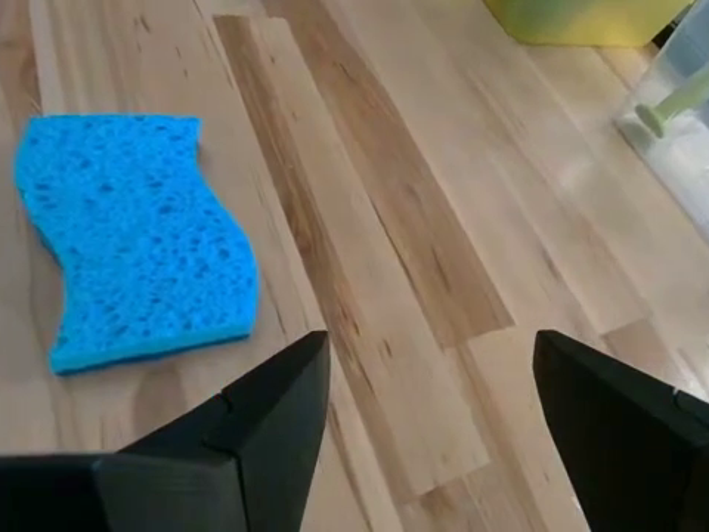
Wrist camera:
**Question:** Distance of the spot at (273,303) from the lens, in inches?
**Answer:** From the viewpoint of this photo, the spot at (273,303) is 7.9 inches away.

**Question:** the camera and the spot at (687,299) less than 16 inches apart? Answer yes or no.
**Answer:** yes

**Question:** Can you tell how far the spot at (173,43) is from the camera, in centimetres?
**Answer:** From the viewpoint of this photo, the spot at (173,43) is 26.6 centimetres away.

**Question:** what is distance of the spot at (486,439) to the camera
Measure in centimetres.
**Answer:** Along the camera's viewing axis, the spot at (486,439) is 19.0 centimetres out.

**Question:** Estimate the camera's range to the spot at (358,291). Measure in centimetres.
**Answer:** From where the picture was taken, the spot at (358,291) is about 21.2 centimetres away.

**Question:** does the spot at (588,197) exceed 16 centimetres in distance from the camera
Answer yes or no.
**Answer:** yes

